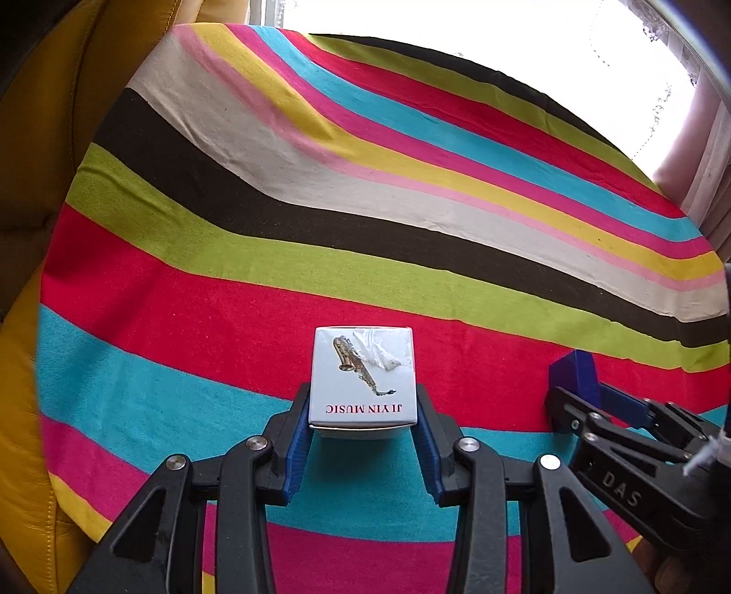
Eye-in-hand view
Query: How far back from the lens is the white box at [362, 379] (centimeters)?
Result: 10.1
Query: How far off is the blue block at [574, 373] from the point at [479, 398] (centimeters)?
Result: 6.5
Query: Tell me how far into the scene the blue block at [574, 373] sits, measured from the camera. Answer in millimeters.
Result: 133
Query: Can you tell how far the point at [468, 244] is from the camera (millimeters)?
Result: 216
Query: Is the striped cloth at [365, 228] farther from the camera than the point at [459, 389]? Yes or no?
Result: yes
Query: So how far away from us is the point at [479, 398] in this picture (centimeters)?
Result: 14.6
